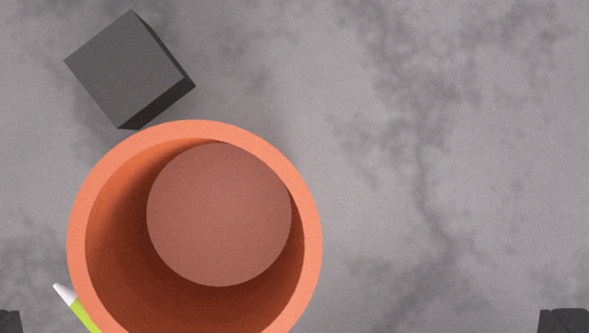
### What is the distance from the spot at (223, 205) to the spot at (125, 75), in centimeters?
5.5 centimetres

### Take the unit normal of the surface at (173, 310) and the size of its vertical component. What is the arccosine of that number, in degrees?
88 degrees

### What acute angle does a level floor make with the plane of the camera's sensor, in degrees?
4 degrees

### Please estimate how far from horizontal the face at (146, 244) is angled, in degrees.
87 degrees

